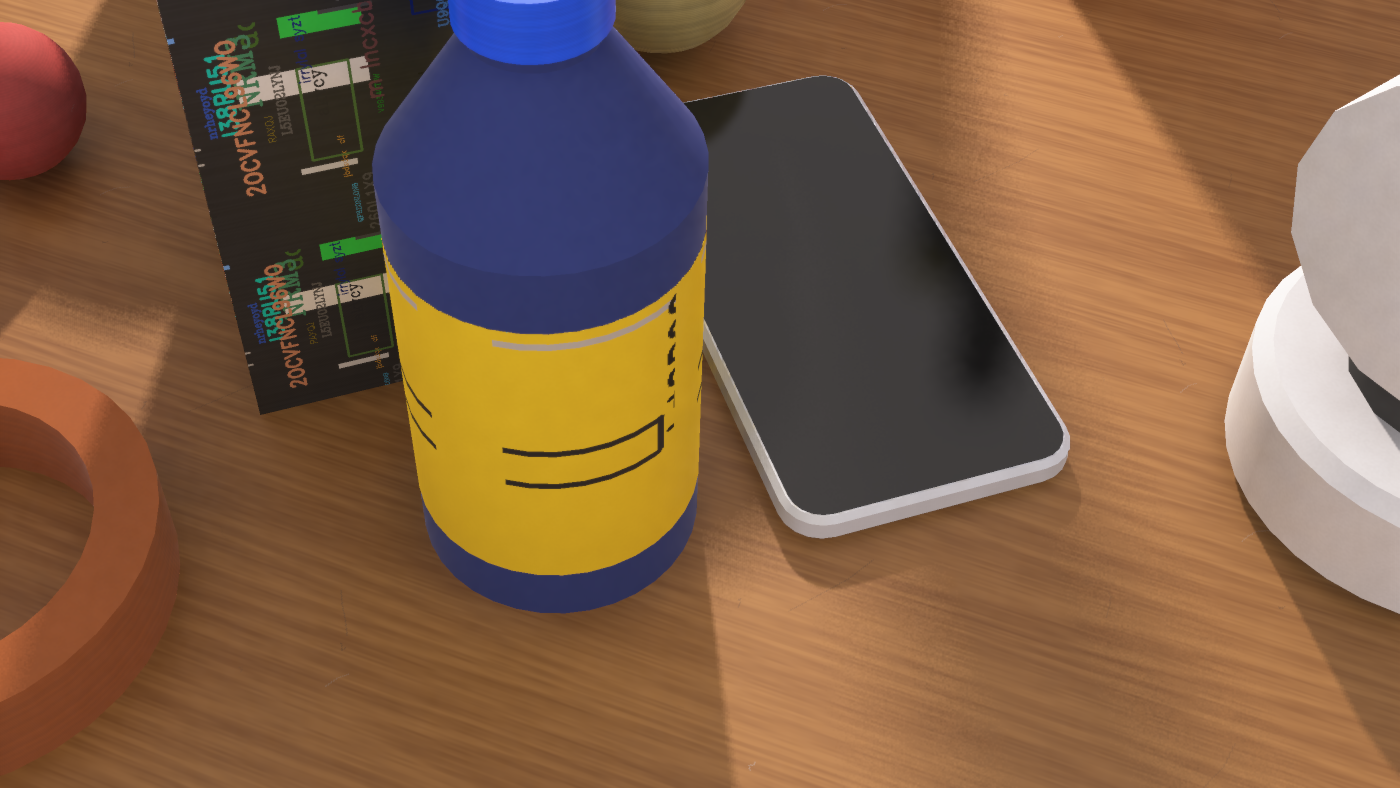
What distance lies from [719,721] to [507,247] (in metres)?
0.124

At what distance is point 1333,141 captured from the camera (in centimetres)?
36.5

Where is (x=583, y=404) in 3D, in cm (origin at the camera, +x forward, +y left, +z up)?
(35.5, 2.3, -0.2)

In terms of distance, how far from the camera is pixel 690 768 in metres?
0.383

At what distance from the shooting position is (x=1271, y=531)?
42.3 centimetres

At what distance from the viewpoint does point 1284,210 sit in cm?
50.4

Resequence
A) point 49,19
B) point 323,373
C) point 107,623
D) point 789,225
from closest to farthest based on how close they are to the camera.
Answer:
point 107,623
point 323,373
point 789,225
point 49,19

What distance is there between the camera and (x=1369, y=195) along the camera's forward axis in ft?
1.194

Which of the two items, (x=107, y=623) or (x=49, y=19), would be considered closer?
(x=107, y=623)

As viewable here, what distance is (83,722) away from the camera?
1.261 feet

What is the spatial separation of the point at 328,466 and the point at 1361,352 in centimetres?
24.0

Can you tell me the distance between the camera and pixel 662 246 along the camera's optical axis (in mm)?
336

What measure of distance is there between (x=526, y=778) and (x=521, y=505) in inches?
2.29

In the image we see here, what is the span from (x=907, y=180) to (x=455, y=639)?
186 millimetres

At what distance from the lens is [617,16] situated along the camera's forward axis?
0.515 metres

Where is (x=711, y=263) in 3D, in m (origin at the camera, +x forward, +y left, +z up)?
(0.473, -0.003, 0.035)

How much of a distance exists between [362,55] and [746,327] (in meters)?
0.128

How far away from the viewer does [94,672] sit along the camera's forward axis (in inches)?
14.93

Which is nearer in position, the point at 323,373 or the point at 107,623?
the point at 107,623

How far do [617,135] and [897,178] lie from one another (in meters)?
0.186

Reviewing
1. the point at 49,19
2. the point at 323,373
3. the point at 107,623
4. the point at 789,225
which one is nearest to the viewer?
the point at 107,623

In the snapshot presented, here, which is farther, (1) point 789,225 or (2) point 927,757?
(1) point 789,225

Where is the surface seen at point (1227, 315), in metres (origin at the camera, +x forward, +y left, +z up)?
(0.476, -0.141, 0.021)
